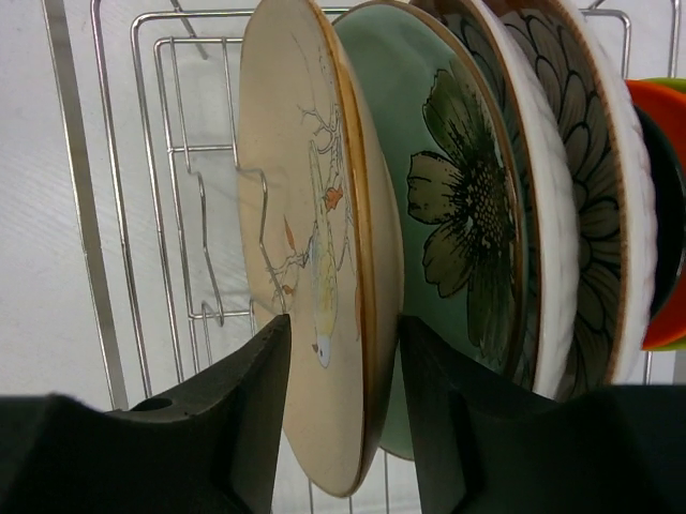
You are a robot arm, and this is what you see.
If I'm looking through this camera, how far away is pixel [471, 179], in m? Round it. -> Roughly 0.14 metres
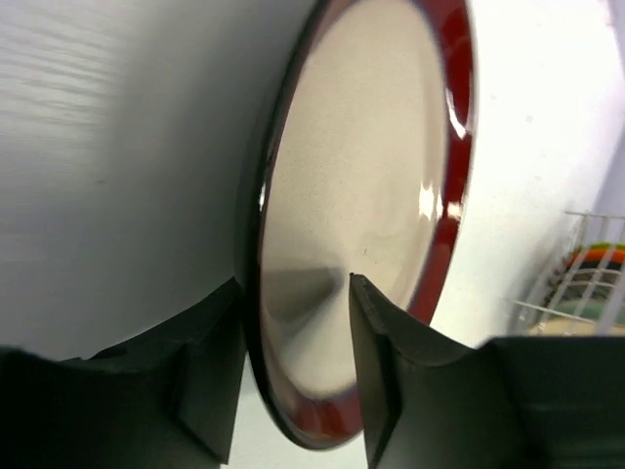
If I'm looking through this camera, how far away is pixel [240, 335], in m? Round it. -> Roughly 0.13 metres
